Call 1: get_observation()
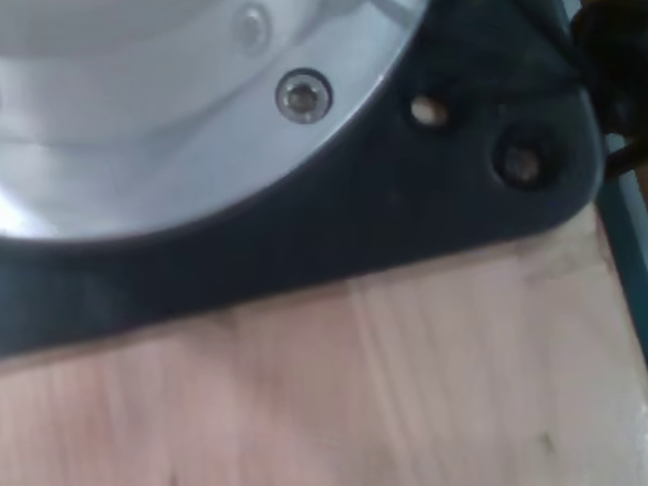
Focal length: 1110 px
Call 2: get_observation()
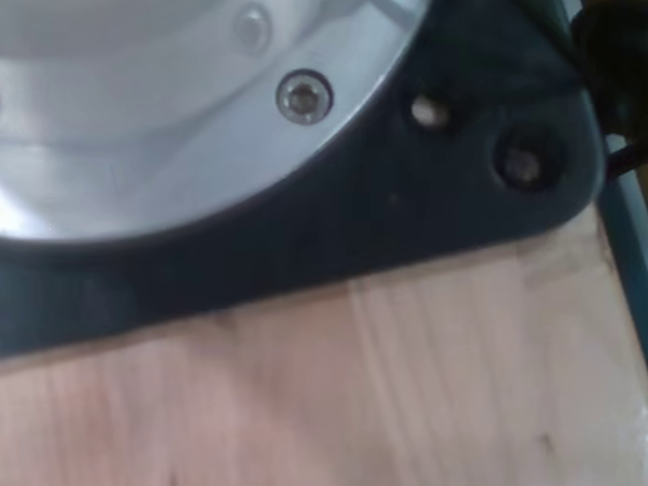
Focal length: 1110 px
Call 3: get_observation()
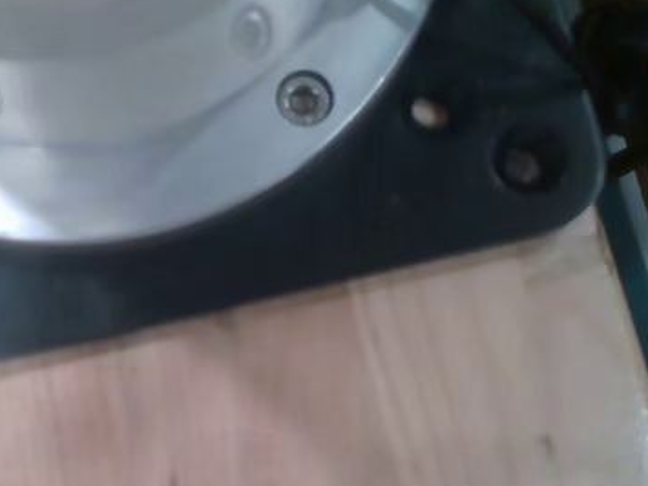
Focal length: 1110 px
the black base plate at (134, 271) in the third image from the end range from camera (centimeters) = 17.8
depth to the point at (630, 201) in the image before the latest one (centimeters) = 94.3
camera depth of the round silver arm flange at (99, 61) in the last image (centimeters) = 15.0
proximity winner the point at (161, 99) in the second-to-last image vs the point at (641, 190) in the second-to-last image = point at (161, 99) in the second-to-last image
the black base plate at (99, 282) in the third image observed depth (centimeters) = 17.7
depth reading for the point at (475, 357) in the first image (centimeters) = 18.4
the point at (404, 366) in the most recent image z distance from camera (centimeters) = 18.2
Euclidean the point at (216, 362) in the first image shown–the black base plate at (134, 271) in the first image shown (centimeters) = 2.0
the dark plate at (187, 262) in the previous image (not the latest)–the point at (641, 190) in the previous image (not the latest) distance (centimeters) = 82.0
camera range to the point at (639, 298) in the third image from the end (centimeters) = 92.6
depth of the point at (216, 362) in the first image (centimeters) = 18.0
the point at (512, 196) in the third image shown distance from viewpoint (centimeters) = 18.5
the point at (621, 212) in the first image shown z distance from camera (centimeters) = 94.0
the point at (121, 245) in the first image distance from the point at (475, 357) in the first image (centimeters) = 6.0
